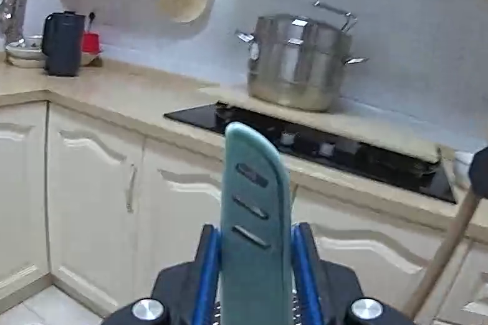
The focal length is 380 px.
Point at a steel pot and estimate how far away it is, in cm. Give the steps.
Position in the image: (296, 65)
Opposite edges: (247, 75), (349, 49)
Size in the image = √((349 - 247)² + (75 - 49)²) = 105 px
Real size ≈ 28.6 cm
Depth = focal length · real size / size in the image = 380 · 28.6 / 105 = 103.5 cm
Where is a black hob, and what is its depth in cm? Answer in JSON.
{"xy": [355, 157], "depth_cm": 94.9}
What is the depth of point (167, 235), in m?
0.97
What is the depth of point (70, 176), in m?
1.08
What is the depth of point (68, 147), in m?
1.06
